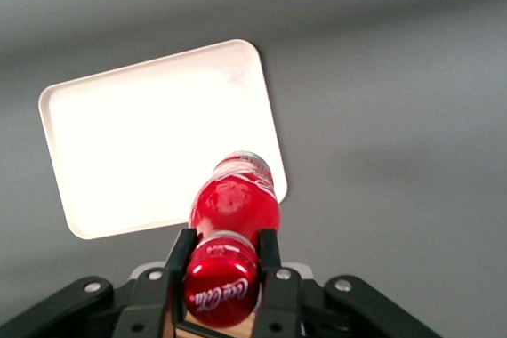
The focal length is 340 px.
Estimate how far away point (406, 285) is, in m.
0.533
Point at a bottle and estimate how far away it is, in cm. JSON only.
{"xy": [236, 205], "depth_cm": 16.8}
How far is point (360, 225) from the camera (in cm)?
53.4
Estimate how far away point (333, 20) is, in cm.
51.6
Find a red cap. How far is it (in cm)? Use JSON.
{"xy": [221, 275], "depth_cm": 11.8}
